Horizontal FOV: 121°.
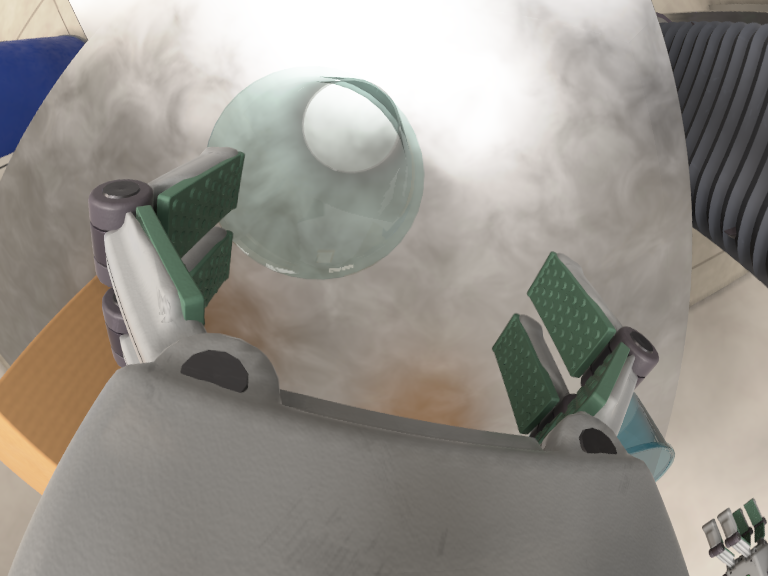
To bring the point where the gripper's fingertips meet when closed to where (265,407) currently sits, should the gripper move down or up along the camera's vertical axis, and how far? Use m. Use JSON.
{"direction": "down", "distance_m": 0.022}

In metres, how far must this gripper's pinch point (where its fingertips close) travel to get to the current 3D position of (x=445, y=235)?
0.20

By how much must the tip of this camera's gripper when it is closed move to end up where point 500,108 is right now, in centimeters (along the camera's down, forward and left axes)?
(-13.6, 13.0, -9.4)

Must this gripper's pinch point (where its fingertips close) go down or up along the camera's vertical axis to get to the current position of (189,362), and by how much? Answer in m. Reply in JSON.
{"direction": "down", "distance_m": 0.018}

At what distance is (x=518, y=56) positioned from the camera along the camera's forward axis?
0.767 feet

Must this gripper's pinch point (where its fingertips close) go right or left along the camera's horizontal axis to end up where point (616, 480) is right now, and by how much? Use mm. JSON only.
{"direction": "right", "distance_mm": 32}

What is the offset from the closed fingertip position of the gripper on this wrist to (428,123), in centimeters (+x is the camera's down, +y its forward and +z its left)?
(-12.2, 14.0, -3.5)

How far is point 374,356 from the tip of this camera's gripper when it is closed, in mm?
288

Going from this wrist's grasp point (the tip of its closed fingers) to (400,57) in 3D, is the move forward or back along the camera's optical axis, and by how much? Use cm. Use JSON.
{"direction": "forward", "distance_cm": 11.1}

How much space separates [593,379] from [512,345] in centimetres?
6.0

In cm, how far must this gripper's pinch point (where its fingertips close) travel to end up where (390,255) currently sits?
20.7

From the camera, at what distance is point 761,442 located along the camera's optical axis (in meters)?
0.74

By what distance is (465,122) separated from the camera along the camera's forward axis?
26.7cm

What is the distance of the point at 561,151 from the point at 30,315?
0.76 metres

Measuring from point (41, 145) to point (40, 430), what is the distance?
30.5 cm

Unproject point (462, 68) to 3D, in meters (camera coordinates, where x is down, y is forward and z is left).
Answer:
(-0.171, 0.243, -0.061)

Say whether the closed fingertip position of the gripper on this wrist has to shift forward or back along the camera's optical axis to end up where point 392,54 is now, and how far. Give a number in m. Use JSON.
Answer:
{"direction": "forward", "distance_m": 0.110}

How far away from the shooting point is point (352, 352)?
0.40 meters

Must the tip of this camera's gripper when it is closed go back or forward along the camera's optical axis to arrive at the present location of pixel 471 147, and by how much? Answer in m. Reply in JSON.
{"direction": "forward", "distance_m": 0.149}

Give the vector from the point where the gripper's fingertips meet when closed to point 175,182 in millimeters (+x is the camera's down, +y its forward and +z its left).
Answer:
(-17, -53, 52)
